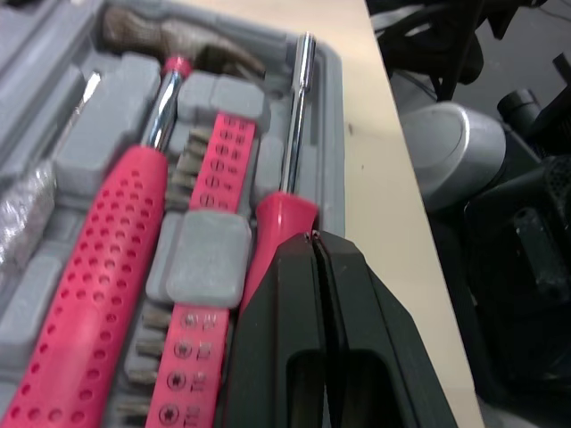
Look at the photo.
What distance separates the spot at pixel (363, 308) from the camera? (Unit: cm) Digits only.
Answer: 6.4
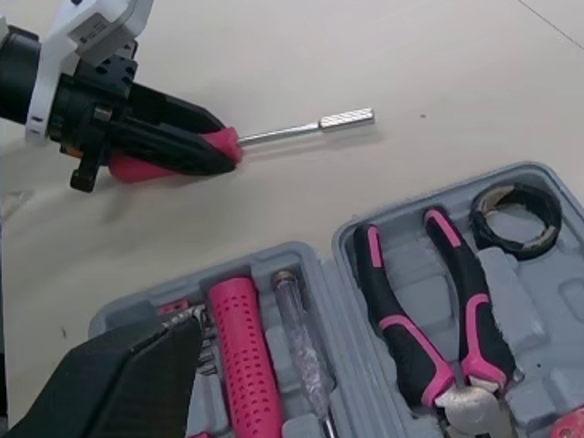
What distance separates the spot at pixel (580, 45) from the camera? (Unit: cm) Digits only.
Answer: 41.5
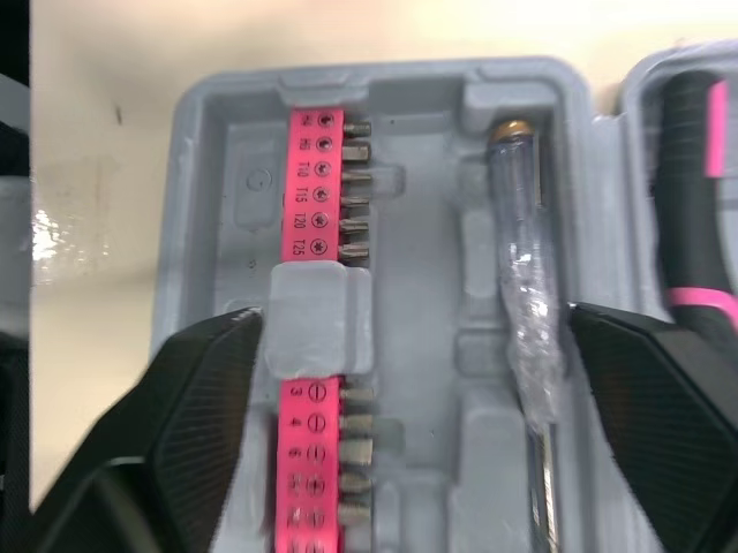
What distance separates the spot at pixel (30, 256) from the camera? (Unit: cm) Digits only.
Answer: 15.3
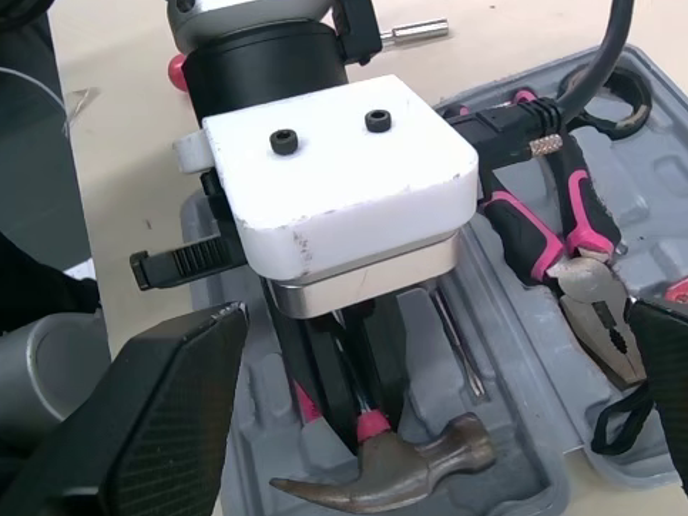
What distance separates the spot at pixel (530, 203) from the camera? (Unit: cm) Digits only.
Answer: 25.1
